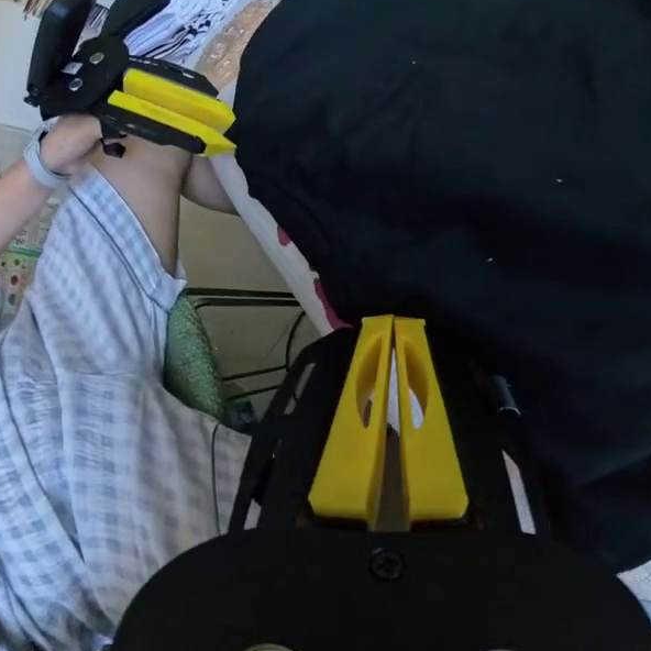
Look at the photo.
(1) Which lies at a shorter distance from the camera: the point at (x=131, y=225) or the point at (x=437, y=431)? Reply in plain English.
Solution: Looks like the point at (x=437, y=431).
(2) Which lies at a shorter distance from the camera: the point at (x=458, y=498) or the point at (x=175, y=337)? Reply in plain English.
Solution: Looks like the point at (x=458, y=498).
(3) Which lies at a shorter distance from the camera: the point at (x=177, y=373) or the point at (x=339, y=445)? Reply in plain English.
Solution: Looks like the point at (x=339, y=445).
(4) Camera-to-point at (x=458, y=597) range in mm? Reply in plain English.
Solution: 35 millimeters from the camera.
